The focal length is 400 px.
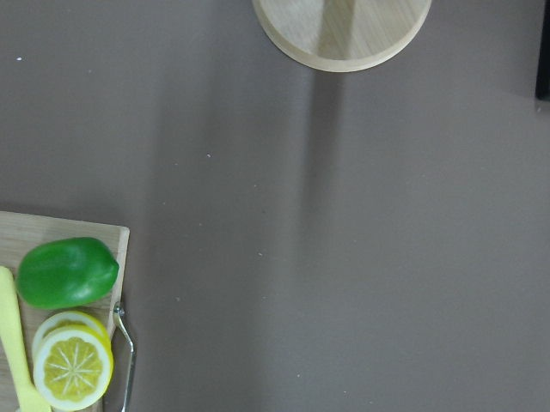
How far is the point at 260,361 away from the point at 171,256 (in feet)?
0.36

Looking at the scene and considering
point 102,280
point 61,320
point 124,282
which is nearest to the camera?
point 102,280

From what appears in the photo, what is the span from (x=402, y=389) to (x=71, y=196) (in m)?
0.31

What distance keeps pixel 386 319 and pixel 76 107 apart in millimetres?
308

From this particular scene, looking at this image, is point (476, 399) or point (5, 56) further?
point (5, 56)

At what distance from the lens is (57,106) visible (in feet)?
1.09

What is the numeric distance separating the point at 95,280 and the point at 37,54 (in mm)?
205

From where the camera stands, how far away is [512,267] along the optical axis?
0.32m

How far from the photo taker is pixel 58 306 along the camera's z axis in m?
0.27

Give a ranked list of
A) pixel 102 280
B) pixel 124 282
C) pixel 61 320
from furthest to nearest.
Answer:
pixel 124 282 → pixel 61 320 → pixel 102 280

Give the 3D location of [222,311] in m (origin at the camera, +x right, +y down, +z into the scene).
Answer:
(-0.043, 0.086, 0.321)

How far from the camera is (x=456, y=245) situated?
1.050 ft

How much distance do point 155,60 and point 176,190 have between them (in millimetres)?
110

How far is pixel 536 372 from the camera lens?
31.4 centimetres

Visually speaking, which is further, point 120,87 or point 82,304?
point 120,87

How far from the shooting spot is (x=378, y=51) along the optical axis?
317mm

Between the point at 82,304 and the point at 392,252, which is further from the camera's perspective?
the point at 392,252

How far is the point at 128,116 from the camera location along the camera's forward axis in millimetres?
329

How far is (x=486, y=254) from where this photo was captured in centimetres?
31.9

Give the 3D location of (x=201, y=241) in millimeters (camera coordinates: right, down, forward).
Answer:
(-61, 30, 324)

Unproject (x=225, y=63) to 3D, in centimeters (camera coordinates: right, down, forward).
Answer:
(-4.2, -11.7, 33.0)

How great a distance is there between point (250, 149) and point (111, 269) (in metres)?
0.14

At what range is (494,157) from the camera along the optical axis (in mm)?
323
